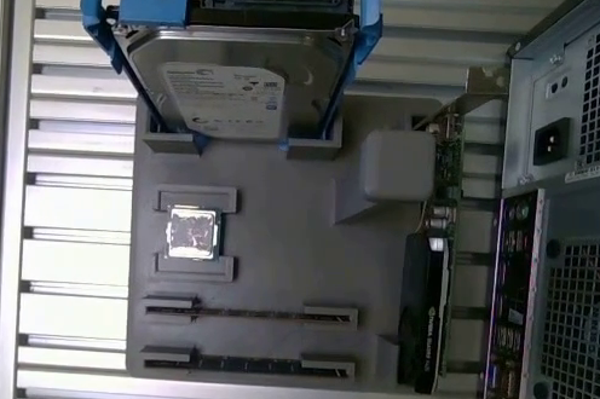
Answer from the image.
To grasp the square processor chip at (192, 227), the gripper must open about 34 millimetres.
Of the square processor chip at (192, 227) and the hard drive at (230, 64), the lower depth value goes to the hard drive.
